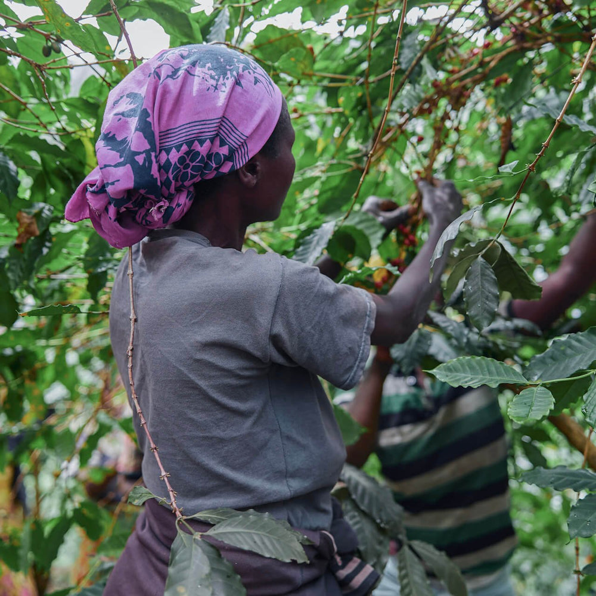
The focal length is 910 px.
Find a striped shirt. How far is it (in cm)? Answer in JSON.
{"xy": [448, 469], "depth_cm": 224.8}
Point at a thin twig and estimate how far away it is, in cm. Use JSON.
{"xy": [136, 396], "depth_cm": 127.9}
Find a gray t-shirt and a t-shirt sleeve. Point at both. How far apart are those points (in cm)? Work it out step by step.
Gray t-shirt: pixel (238, 373), depth ≈ 128.6 cm
T-shirt sleeve: pixel (320, 325), depth ≈ 128.2 cm
Offset in the image plane ≈ 13.4 cm
Depth offset = 128.6 − 128.2 = 0.4 cm
Distance = √(offset in the image plane² + depth offset²) = √(13.4² + 0.4²) = 13.4 cm
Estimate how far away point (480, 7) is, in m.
1.611
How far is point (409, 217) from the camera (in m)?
1.821
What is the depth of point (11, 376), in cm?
230.9
